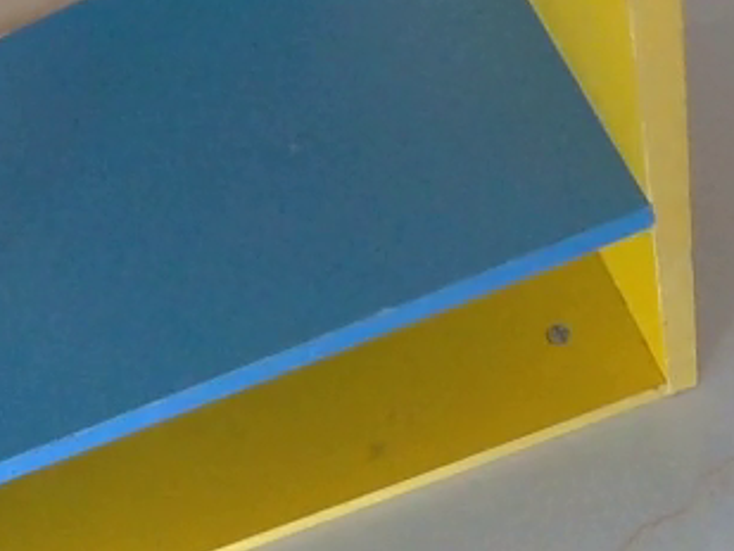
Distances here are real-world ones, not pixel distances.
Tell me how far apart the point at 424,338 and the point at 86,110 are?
17.2cm

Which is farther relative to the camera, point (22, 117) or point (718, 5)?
point (718, 5)

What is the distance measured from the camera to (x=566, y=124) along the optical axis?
0.925 ft

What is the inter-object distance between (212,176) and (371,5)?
85mm

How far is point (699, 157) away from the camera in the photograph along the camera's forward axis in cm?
42.7

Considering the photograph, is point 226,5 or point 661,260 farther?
point 226,5

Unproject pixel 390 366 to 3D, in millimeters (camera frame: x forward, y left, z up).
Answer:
(412, -10, -39)

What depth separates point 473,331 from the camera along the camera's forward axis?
408 millimetres

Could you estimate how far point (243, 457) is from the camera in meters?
0.412

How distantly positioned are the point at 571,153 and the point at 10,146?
21.1 cm

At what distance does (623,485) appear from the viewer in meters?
0.371

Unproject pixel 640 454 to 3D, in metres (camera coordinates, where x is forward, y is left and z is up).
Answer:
(0.374, -0.105, -0.068)

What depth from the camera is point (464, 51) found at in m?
0.307

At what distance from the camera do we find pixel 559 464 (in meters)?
0.380

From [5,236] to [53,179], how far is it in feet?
0.087

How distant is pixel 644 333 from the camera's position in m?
0.376

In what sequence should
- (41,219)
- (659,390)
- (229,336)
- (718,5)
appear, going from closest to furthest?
(229,336) → (41,219) → (659,390) → (718,5)

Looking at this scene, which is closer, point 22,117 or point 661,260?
point 661,260

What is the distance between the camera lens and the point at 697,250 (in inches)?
15.99

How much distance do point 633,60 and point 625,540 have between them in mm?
208

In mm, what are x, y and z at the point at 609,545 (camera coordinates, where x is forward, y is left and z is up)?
(362, -89, -99)

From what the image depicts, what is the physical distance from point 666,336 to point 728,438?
0.059 metres

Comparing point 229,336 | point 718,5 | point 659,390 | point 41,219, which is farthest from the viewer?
point 718,5
